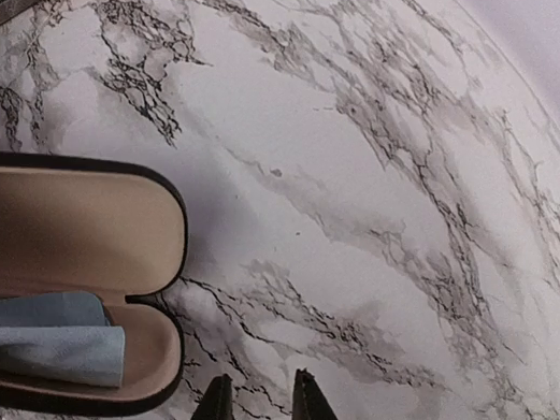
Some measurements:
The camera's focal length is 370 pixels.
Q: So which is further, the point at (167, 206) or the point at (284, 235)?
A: the point at (284, 235)
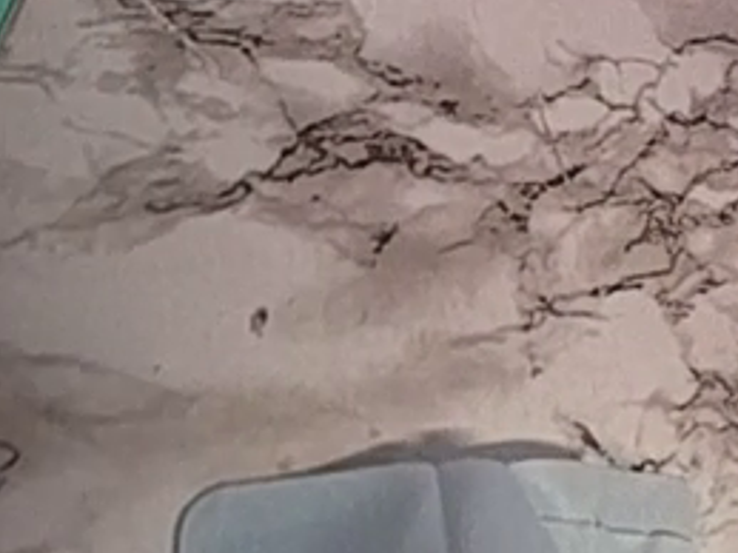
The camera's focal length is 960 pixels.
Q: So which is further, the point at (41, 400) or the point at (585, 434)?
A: the point at (585, 434)
